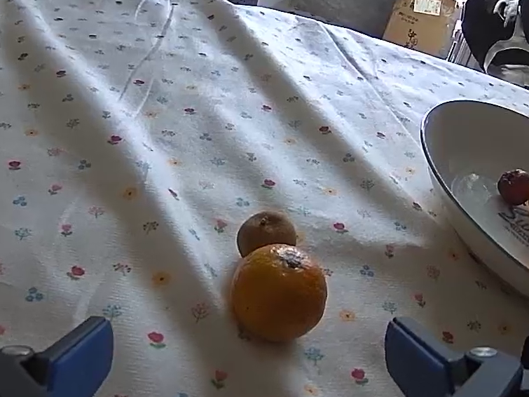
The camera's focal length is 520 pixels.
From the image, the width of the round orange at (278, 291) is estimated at thirty-eight millimetres.
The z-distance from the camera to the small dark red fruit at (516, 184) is three hundred nineteen millimetres.
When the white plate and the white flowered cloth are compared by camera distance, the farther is the white plate.
